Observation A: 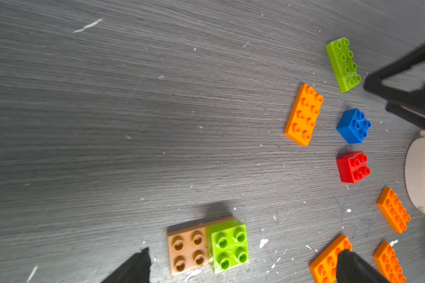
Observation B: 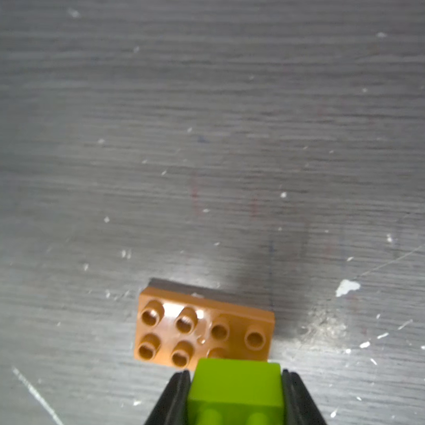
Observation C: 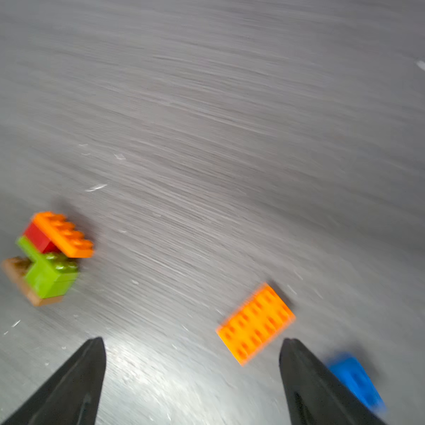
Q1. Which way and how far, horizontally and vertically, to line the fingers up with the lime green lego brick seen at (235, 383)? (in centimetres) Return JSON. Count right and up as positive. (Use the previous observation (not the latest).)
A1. {"right_cm": -0.3, "up_cm": 1.0}

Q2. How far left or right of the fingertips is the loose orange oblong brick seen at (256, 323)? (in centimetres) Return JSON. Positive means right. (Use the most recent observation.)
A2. {"right_cm": 4.9}

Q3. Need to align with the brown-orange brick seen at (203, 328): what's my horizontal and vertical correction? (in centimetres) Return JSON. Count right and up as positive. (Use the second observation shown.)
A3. {"right_cm": -1.9, "up_cm": 0.1}

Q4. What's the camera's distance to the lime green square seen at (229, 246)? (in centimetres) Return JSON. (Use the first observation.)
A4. {"result_cm": 17.0}

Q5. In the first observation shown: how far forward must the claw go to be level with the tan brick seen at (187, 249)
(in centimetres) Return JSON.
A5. {"result_cm": 5.7}

